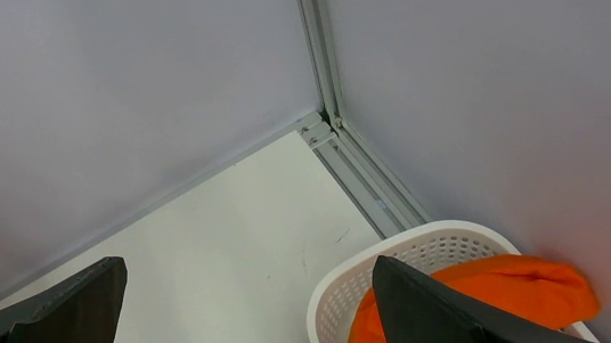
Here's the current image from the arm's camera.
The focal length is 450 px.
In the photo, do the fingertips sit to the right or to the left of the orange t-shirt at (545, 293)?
left
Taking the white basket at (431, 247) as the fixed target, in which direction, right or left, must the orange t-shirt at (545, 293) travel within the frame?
left
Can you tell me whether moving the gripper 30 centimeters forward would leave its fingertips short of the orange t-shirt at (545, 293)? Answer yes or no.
no
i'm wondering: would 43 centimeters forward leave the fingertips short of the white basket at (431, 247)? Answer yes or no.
no
